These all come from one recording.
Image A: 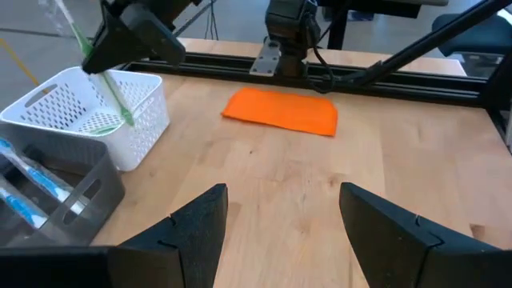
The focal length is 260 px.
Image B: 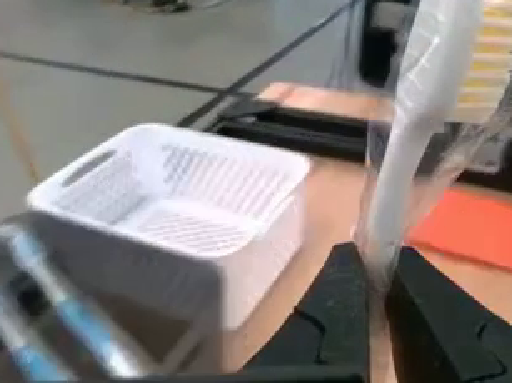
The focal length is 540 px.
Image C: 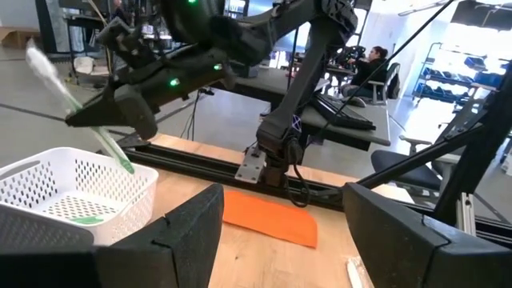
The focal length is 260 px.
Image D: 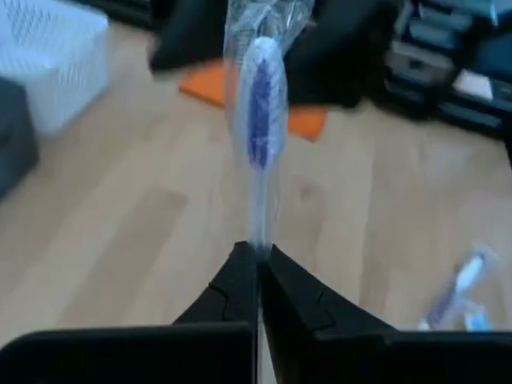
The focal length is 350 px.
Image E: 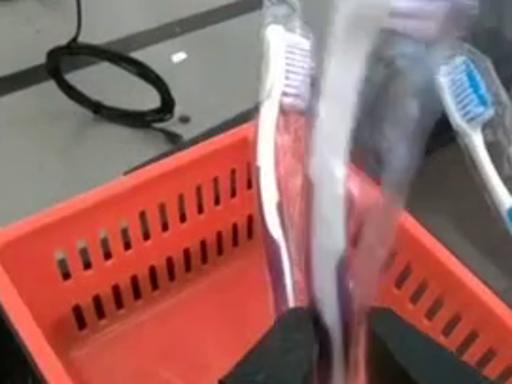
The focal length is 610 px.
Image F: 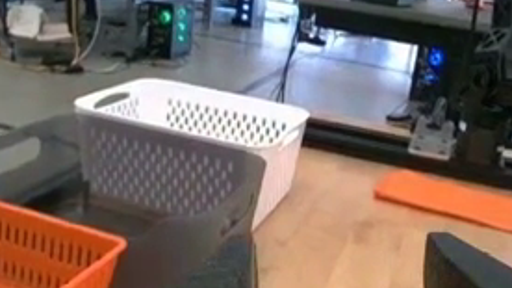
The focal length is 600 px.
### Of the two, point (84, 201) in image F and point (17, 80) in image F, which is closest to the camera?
The nearer one is point (84, 201) in image F.

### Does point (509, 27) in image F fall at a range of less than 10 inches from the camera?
no

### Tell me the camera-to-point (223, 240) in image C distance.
I'd say 16.6 inches.

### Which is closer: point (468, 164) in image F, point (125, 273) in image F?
Point (125, 273) in image F, I think.

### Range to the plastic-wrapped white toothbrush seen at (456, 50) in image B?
3.2 inches.

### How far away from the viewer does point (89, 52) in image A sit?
10.6 inches, roughly.

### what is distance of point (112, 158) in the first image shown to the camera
The depth is 13.9 inches.

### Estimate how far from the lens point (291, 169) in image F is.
23.3 inches, roughly.

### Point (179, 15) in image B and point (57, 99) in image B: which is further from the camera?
Point (179, 15) in image B is the more distant one.

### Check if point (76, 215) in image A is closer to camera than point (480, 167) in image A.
yes

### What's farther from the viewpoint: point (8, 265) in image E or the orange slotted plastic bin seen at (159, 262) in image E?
I'd go with the orange slotted plastic bin seen at (159, 262) in image E.

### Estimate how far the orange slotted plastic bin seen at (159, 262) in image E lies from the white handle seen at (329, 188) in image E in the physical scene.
Somewhere around 4.5 inches.

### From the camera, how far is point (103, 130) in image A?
It's about 17.7 inches away.

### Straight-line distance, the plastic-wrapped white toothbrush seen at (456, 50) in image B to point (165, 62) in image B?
Approximately 133.5 inches.

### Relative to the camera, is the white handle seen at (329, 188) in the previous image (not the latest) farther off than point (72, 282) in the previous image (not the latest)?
no

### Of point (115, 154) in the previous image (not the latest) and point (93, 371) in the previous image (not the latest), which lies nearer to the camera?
It's point (93, 371) in the previous image (not the latest).

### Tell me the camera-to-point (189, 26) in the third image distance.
I'd estimate 11.6 inches.

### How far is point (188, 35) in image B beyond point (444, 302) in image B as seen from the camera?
By about 143.8 inches.

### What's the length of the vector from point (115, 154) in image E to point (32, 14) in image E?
Just about 24.0 inches.

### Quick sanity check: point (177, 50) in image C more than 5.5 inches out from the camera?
yes

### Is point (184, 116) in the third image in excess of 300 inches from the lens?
no

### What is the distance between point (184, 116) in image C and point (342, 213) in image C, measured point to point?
It's about 121.2 inches.

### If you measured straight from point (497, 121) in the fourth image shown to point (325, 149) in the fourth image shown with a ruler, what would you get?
Straight line: 11.0 inches.

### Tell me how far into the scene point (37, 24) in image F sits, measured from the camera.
I'd say 185.7 inches.

